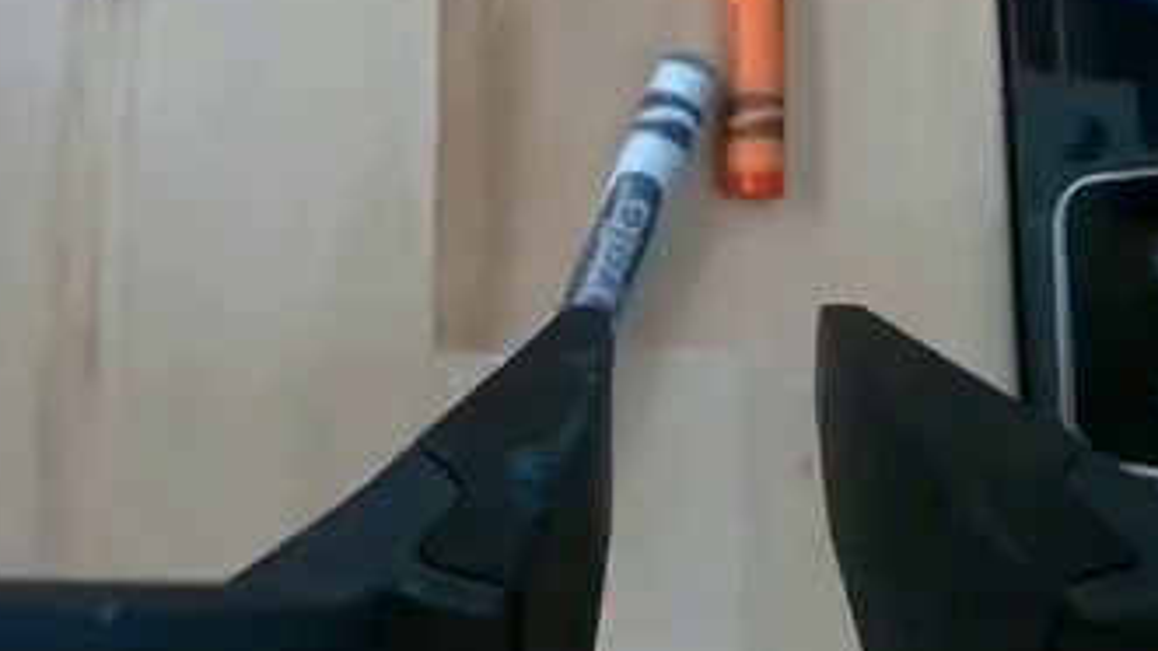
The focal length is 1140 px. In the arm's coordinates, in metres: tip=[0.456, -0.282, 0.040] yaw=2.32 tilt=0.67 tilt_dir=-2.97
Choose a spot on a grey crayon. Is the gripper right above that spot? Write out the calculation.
Grey crayon: at (634, 194)
Going straight down, the gripper lands at: (571, 372)
Offset right in the image ≈ 0.006 m
Offset up in the image ≈ 0.023 m
Image right, in the arm's axes = (cos(yaw), sin(yaw)) = (cos(2.32), sin(2.32)) = (-0.681, 0.732)
Image up, in the arm's axes = (-sin(yaw), cos(yaw)) = (-0.732, -0.681)
Move = offset right * image right + offset up * image up = 0.006 * (-0.681, 0.732) + 0.023 * (-0.732, -0.681) = (-0.021, -0.011) m
New position = tip + move = (0.456, -0.282) + (-0.021, -0.011) = (0.435, -0.293) m
Length of the move = sqrt((-0.021)^2 + (-0.011)^2) = 0.024 m
Lined up (within 0.02 m)? 0.024 >= 0.02, so no
